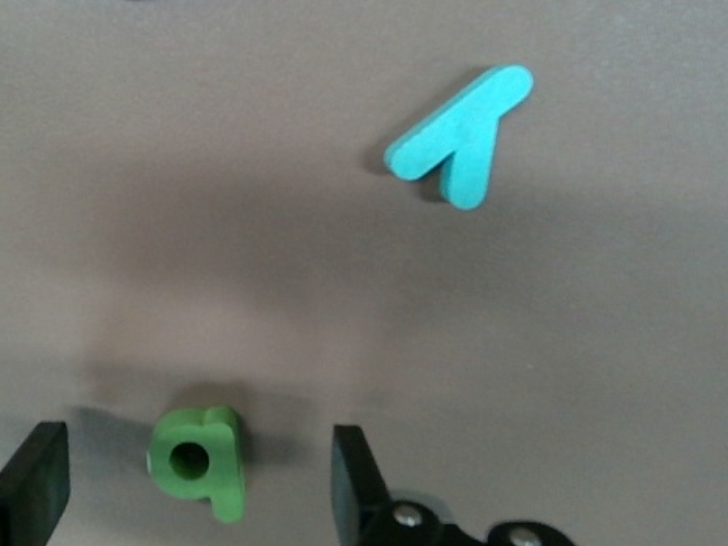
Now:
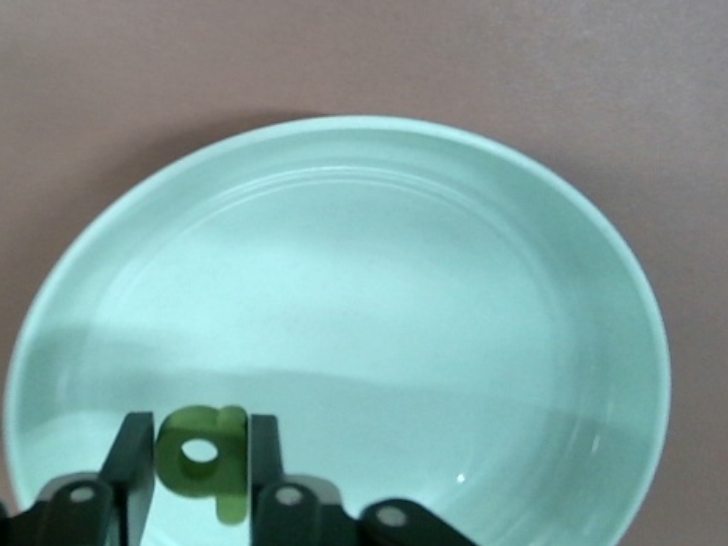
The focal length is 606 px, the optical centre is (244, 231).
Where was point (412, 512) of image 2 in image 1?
on the gripper
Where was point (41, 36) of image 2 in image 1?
out of view
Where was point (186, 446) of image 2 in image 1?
moved
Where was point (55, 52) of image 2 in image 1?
out of view
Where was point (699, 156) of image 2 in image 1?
out of view
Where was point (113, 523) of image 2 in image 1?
on the gripper
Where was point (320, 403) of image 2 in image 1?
out of view
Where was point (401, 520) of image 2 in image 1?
on the gripper
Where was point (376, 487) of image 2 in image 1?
out of view
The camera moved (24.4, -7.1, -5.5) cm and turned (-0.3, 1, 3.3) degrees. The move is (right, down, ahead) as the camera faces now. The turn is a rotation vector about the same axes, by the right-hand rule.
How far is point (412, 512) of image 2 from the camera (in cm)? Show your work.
Same point in image 1: it moves with the camera, so can't triangulate
Depth by eye ~ 11.0 cm
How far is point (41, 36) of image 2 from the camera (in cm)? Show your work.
Same point in image 1: out of view, so can't triangulate
Depth by eye ~ 17.0 cm
